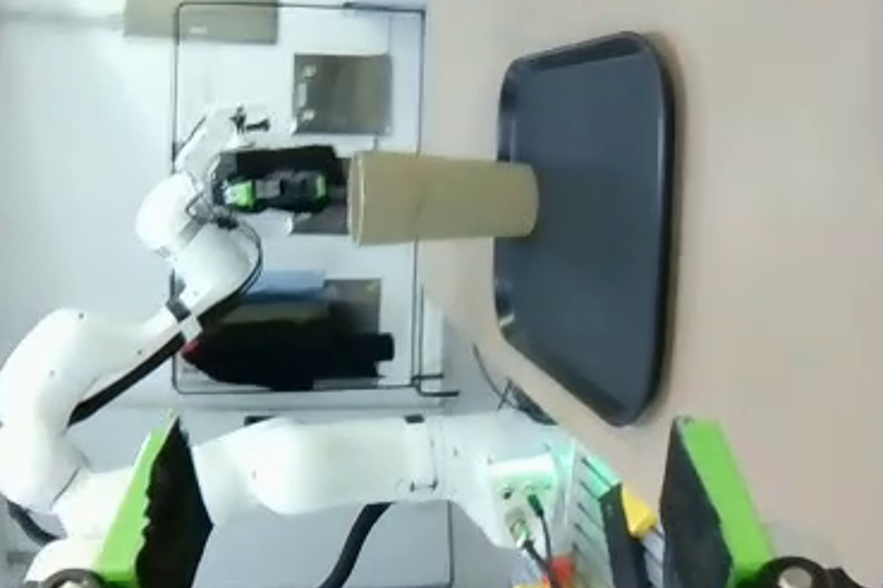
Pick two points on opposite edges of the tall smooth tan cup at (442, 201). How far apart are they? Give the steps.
True size ~ 6.7 cm
Edge pixels: (442, 158), (442, 237)
Size in the image = 237 - 158 = 79 px
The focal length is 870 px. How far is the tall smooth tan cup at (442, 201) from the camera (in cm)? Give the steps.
Distance = focal length * true size / size in the image = 870 * 6.7 / 79 = 73.8 cm
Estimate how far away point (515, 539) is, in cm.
103.1
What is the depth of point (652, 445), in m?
0.531
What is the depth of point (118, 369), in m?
1.107
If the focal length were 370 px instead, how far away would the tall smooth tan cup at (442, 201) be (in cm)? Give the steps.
Distance = focal length * true size / size in the image = 370 * 6.7 / 79 = 31.4 cm
